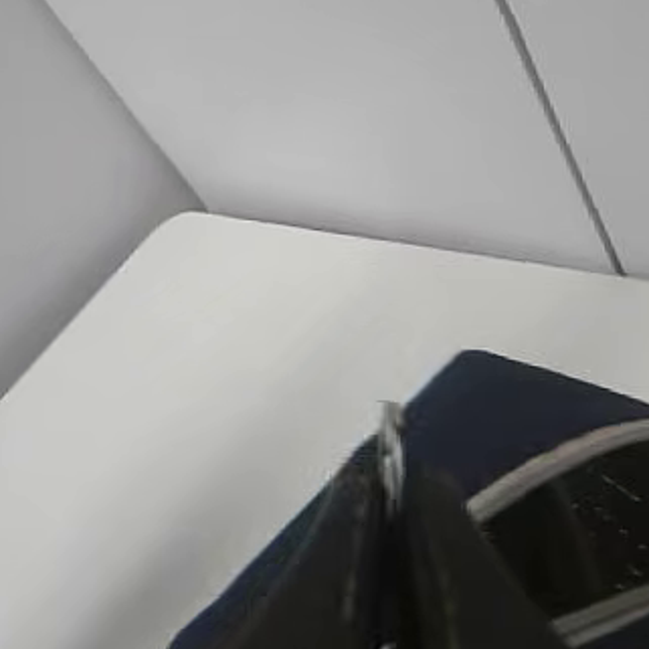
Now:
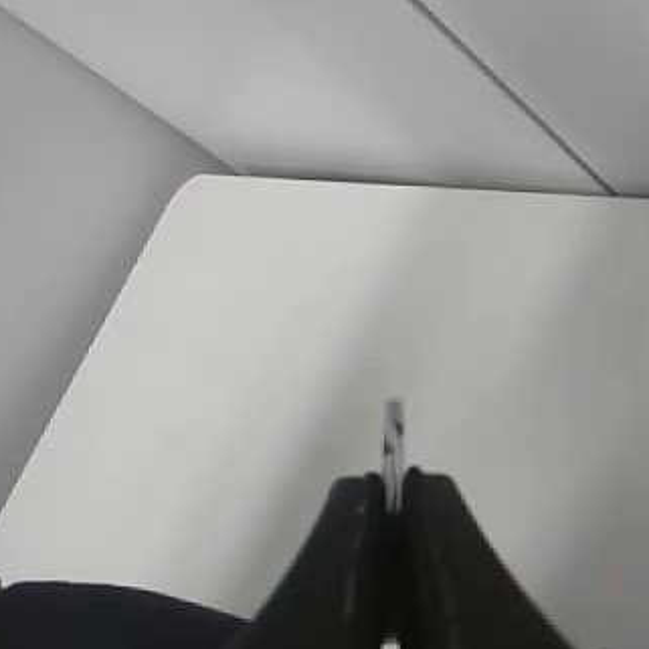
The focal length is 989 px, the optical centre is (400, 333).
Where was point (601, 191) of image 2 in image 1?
[610, 269]
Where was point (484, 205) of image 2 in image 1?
[500, 271]
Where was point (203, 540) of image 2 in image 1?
[186, 524]
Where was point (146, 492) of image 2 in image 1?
[114, 482]
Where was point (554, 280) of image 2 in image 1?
[568, 333]
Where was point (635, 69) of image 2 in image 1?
out of view
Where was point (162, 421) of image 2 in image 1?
[136, 421]
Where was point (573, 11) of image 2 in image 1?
out of view
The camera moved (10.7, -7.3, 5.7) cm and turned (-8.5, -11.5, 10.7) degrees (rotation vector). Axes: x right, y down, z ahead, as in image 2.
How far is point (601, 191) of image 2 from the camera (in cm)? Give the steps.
Match in image 1: (610, 269)
Lens distortion: small
Corrected for the turn = (610, 269) rotated by (8.5, 11.5, -10.7) degrees = (805, 49)
Disparity in x = 805 - 601 = 204 px
Pixels from centre = 805 - 400 = 405 px
Depth = (focal length × move right - pixels from centre × move ahead) / disparity = (989 × 10.7 - 405 × 5.7) / 204 = (10582.3 - 2308.5) / 204 = 8273.8 / 204 = 40.6 cm
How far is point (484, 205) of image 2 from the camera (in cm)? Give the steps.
Match in image 1: (500, 271)
Lens distortion: small
Corrected for the turn = (500, 271) rotated by (8.5, 11.5, -10.7) degrees = (683, 78)
Disparity in x = 683 - 484 = 199 px
Pixels from centre = 683 - 400 = 283 px
Depth = (focal length × move right - pixels from centre × move ahead) / disparity = (989 × 10.7 - 283 × 5.7) / 199 = (10582.3 - 1613.1) / 199 = 8969.2 / 199 = 45.1 cm
